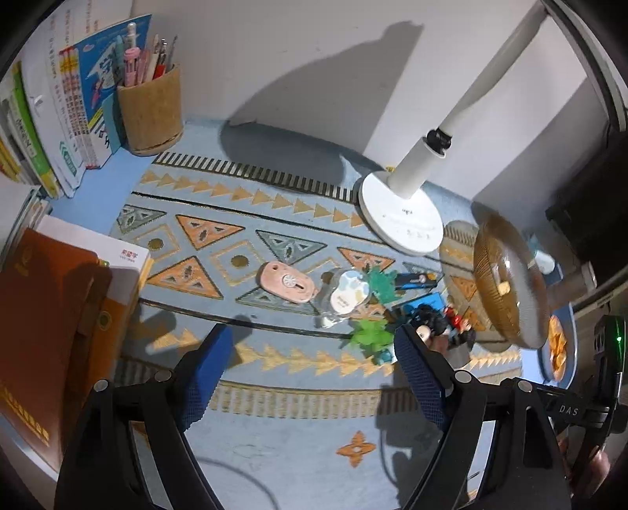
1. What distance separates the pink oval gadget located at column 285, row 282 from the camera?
It's roughly 24.5 cm from the lens.
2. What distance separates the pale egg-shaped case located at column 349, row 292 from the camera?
It's roughly 25.7 cm from the lens.
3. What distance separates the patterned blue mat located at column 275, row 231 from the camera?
It's roughly 28.3 cm from the lens.
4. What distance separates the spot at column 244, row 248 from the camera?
It's roughly 26.1 cm from the lens.
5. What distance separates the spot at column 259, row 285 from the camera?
It's roughly 24.7 cm from the lens.
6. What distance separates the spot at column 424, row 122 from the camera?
It's roughly 31.3 cm from the lens.
